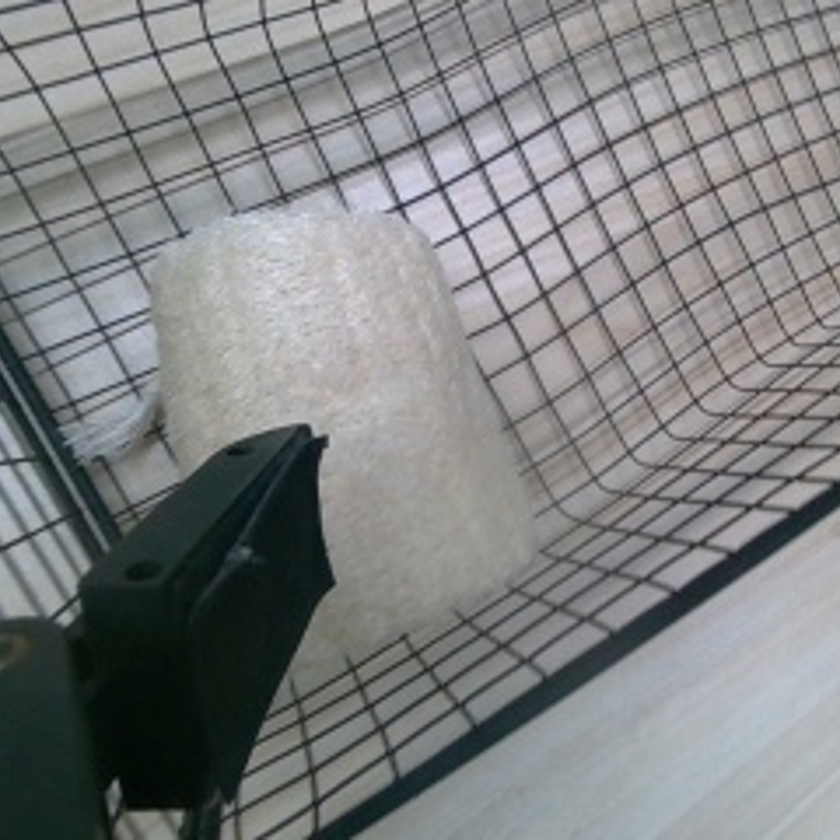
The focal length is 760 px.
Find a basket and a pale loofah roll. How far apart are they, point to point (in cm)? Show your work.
Basket: pixel (778, 211), depth ≈ 23.8 cm
Pale loofah roll: pixel (306, 316), depth ≈ 13.0 cm
Offset in the image plane ≈ 12.6 cm
Depth offset = 23.8 − 13.0 = 10.8 cm
Distance = √(offset in the image plane² + depth offset²) = √(12.6² + 10.8²) = 16.6 cm
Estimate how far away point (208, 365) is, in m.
0.130
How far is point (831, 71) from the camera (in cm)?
24.7
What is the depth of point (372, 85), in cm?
19.5
